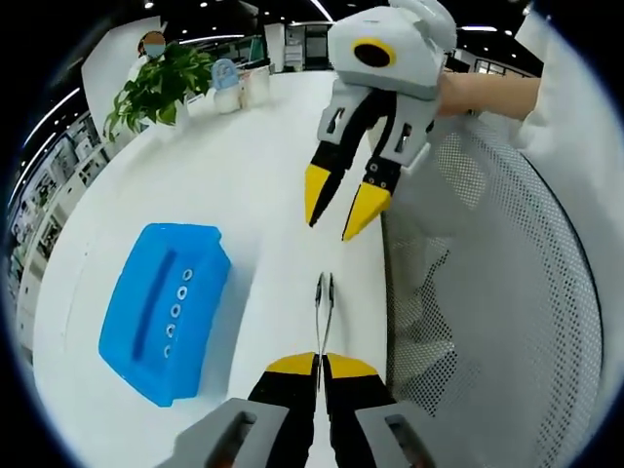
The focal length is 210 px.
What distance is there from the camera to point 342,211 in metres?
0.253

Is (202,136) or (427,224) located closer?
(427,224)

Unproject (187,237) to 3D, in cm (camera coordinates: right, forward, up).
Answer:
(-14.4, 18.4, 1.7)

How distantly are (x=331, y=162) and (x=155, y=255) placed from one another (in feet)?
0.744

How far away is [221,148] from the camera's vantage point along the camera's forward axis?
362mm

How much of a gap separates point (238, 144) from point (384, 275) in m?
0.385

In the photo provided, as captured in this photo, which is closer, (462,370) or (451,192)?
(462,370)

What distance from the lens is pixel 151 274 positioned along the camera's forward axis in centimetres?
18.3

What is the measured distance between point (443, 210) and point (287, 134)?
1.150 feet

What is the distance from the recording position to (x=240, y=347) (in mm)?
163

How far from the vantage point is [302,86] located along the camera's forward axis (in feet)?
2.275

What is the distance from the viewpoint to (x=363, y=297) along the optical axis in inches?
7.56

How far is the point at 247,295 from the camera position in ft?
0.627

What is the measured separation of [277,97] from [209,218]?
2.045ft

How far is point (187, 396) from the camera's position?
0.383 ft

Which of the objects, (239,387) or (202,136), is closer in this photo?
(239,387)

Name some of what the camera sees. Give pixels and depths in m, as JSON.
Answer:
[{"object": "tweezers", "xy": [318, 292], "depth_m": 0.192}]

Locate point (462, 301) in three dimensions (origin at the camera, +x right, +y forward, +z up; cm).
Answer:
(12.3, 14.8, -4.3)
